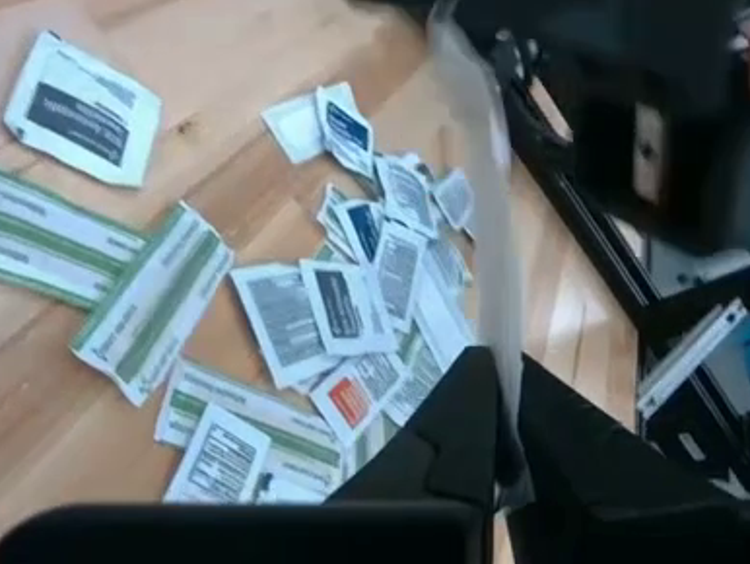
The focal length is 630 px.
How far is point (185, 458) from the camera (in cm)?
23.2
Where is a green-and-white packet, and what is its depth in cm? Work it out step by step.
Position in the image: (133, 335)
Opposite edges: (121, 274), (192, 329)
Span in the image = sqrt((192 - 121)^2 + (329 - 274)^2) = 90 px
Actual span: about 3.4 cm
Depth = focal length * actual span / span in the image = 630 * 3.4 / 90 = 23.8 cm
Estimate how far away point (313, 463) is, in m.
0.276
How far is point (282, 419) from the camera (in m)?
0.272
